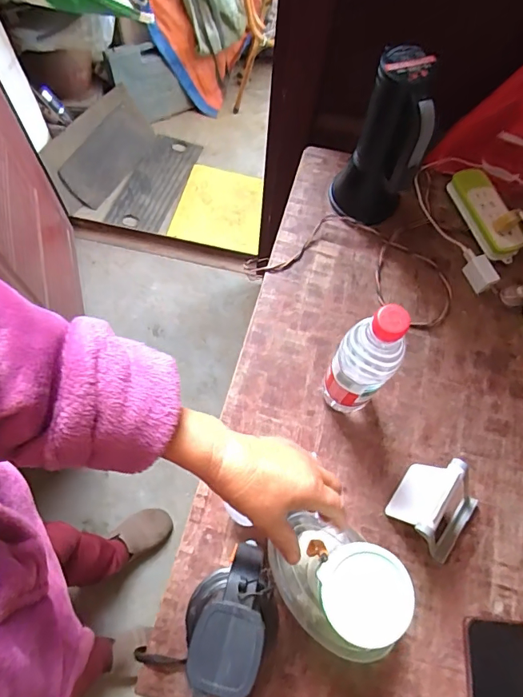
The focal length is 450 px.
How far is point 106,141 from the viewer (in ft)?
4.620

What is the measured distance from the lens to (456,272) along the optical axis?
0.663 metres

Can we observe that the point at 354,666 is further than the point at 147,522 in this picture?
No

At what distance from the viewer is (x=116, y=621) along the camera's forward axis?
1.101 m

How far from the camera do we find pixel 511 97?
67.5 centimetres

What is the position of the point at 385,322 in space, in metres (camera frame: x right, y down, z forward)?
(0.110, -0.023, 0.403)

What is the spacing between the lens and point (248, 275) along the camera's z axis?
134.2 centimetres

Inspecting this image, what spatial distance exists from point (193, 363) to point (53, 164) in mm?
728

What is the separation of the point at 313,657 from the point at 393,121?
0.626m

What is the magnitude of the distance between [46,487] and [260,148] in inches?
49.12

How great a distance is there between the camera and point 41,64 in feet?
3.927

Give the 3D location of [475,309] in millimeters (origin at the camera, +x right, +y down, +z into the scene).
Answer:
(306, -55, 649)

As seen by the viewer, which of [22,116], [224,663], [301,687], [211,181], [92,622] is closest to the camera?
[224,663]

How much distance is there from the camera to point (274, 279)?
2.168 feet

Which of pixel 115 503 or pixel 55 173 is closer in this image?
pixel 115 503

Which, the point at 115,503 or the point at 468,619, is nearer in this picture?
the point at 468,619

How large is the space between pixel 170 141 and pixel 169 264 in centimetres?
46.1

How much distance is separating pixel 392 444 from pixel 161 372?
359 millimetres

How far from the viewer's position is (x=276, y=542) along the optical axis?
383mm

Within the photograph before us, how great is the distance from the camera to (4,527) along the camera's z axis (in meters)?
0.383

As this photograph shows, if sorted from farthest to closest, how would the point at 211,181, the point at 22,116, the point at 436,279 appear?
1. the point at 211,181
2. the point at 22,116
3. the point at 436,279

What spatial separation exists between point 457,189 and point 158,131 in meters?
1.147

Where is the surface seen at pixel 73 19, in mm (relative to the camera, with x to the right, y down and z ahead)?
(-449, -787, 1086)
